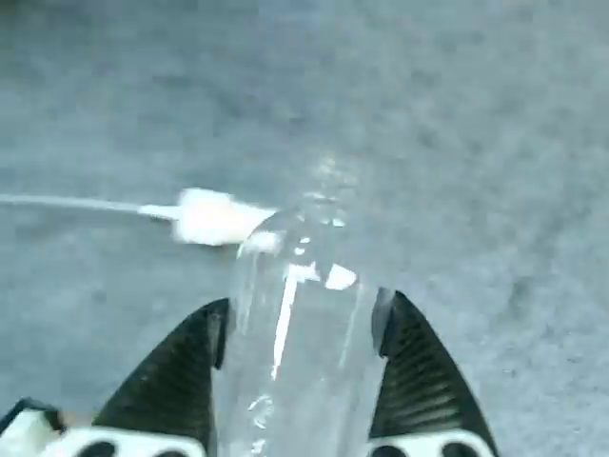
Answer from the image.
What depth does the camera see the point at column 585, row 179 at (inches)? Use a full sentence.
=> The point at column 585, row 179 appears at a camera distance of 7.3 inches.
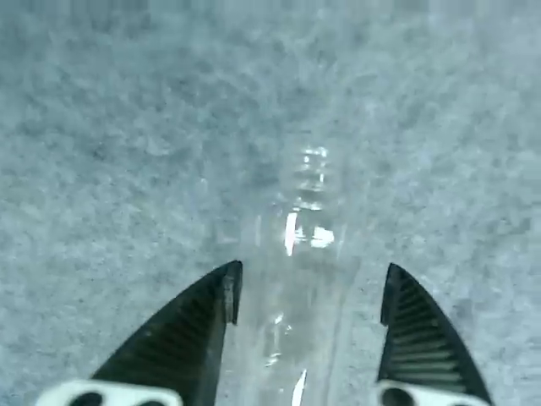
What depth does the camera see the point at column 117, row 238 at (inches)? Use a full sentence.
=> The point at column 117, row 238 appears at a camera distance of 5.9 inches.
